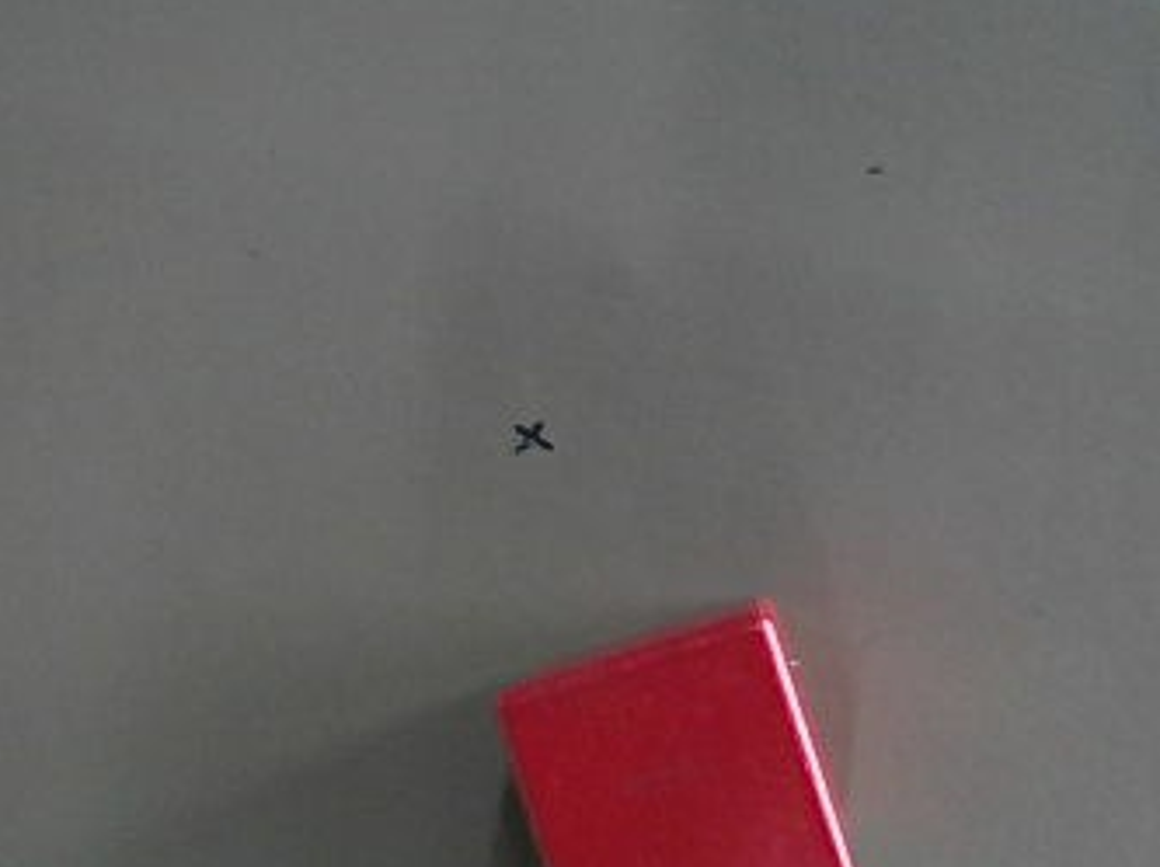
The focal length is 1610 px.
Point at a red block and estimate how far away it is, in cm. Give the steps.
Pixel: (660, 750)
Opposite edges: (536, 830), (812, 744)
Apparent span = √((812 − 536)² + (830 − 744)²) = 289 px
Actual span ≈ 4.9 cm
Distance = focal length × actual span ÷ apparent span = 1610 × 4.9 ÷ 289 = 27.3 cm
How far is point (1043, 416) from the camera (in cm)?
31.0
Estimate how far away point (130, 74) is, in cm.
32.0
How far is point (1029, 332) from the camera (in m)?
0.310
